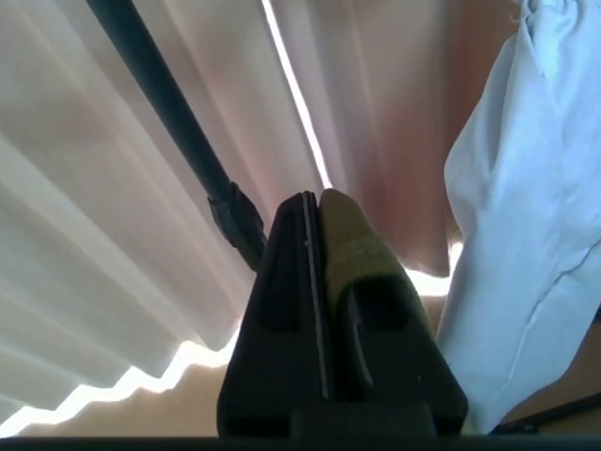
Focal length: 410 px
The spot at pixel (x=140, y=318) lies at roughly 95.2 cm from the camera.
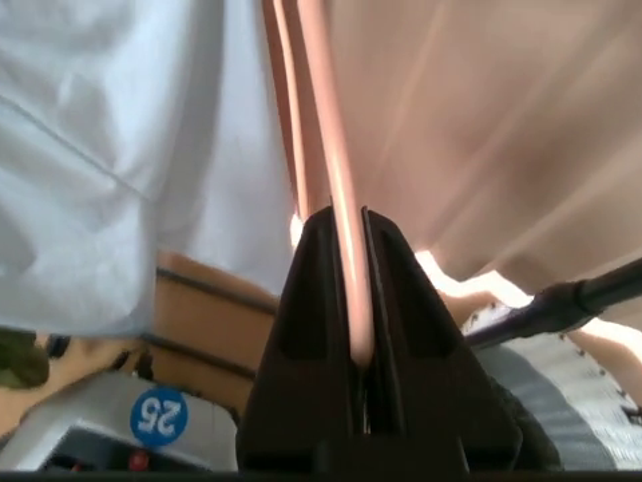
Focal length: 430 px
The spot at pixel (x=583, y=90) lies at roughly 50.7 cm from the camera.
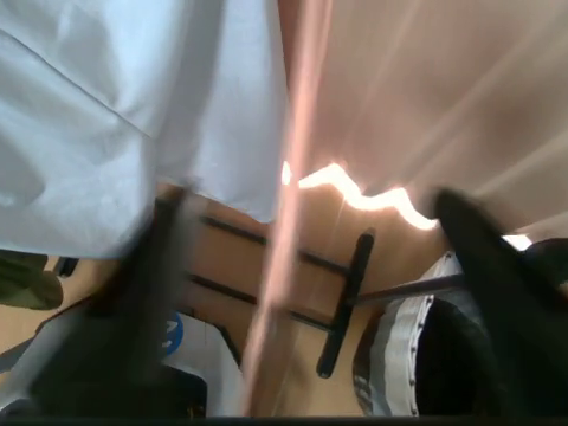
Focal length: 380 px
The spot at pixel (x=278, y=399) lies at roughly 96.7 cm from the camera.
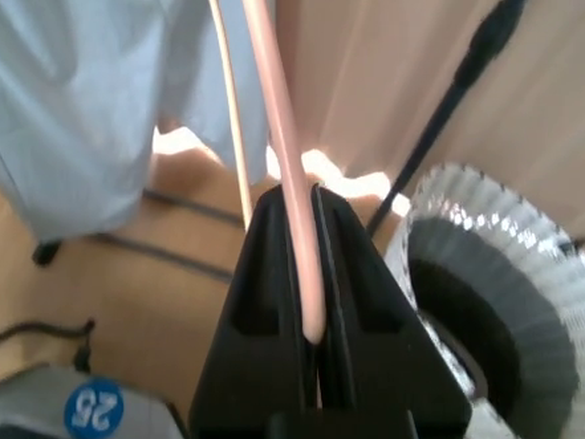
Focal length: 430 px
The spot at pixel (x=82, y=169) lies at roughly 71.4 cm from the camera.
